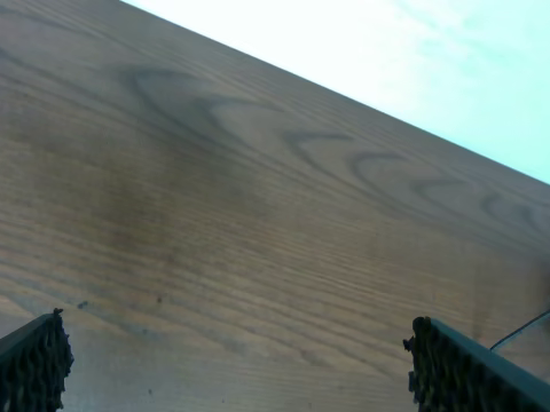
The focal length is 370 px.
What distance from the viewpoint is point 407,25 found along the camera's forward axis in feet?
1.380

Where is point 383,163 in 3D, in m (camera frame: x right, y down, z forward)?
(0.145, -0.058, 0.513)

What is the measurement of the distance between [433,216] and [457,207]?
5.6 centimetres

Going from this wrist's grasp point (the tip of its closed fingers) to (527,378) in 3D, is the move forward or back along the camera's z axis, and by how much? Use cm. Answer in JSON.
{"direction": "back", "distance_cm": 2.5}

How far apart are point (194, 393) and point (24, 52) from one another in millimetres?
358

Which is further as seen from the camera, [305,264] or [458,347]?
[305,264]

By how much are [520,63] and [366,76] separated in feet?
0.574

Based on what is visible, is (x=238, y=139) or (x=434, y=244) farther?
(x=434, y=244)

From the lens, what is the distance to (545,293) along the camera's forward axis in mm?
575

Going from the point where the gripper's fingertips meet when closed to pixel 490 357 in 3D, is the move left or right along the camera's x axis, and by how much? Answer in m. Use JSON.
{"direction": "right", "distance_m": 0.050}

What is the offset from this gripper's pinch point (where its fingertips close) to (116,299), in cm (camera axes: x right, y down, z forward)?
(-12.9, 4.6, 21.4)

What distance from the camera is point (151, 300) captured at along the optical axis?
1.058 ft

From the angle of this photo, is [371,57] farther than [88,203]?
Yes

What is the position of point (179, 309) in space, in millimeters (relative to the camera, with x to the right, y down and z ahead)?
(-87, 94, 331)

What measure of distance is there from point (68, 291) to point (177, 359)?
108 mm

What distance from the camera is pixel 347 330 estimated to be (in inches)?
15.82

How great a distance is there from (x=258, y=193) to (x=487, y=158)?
429mm

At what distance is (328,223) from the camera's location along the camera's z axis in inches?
17.25

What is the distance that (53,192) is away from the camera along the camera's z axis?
314 millimetres

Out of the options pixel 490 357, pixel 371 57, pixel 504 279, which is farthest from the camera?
pixel 504 279

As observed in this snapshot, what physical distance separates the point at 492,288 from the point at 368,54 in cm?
35.6

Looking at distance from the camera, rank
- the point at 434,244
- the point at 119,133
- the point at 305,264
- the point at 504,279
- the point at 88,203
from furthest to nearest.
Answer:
the point at 504,279
the point at 434,244
the point at 305,264
the point at 119,133
the point at 88,203

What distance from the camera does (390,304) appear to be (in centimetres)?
43.8

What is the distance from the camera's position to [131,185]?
1.141 feet

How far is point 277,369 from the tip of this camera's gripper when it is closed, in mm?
286

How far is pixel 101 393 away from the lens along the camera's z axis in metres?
0.282

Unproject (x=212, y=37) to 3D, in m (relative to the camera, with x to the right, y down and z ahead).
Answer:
(-0.077, -0.208, 0.452)
